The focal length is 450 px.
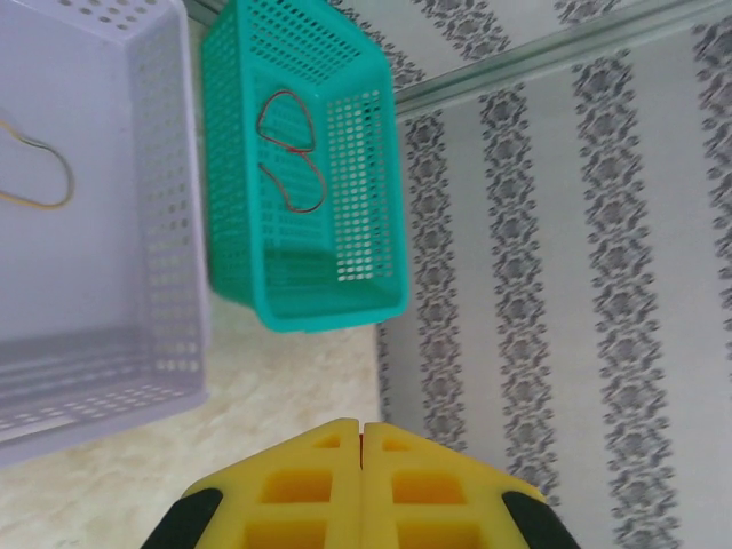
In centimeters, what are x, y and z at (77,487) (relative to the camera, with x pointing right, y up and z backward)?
(-21.9, -16.4, -34.7)

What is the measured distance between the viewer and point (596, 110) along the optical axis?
23.70 inches

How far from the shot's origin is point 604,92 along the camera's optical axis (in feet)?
1.96

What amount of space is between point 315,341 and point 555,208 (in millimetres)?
382

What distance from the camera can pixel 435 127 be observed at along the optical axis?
0.74 m

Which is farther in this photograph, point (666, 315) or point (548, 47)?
point (548, 47)

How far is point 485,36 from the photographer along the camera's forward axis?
0.61m

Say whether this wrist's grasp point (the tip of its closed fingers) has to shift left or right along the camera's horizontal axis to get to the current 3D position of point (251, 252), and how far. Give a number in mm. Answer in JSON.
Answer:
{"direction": "left", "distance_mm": 91}

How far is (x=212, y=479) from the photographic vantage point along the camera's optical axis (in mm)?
68

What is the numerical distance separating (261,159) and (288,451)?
0.50m

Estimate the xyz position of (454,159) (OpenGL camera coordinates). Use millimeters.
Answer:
(154, 190, -721)

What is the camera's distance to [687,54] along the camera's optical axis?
1.784 feet

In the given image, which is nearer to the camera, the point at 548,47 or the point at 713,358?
the point at 713,358

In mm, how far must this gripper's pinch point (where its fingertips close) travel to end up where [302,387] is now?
486

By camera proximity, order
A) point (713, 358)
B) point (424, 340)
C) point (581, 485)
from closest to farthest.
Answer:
point (713, 358), point (581, 485), point (424, 340)

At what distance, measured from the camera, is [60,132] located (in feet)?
1.17

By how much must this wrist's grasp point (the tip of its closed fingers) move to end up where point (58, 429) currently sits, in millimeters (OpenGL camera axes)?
(-187, -60, -183)

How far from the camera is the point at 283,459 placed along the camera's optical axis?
0.241 ft

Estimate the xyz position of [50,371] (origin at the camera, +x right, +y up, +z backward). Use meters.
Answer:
(-0.234, -0.071, -0.338)

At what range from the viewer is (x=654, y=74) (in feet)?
1.85

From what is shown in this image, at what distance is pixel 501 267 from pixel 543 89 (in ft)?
0.86

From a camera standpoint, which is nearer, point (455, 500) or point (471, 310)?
point (455, 500)

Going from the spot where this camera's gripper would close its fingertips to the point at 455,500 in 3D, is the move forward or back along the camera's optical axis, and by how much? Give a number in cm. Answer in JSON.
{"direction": "back", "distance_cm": 2.3}

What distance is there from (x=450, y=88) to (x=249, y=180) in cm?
45.3

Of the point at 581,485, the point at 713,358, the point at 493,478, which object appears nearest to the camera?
the point at 493,478

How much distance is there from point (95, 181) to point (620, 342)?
0.62 m

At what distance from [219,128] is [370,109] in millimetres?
238
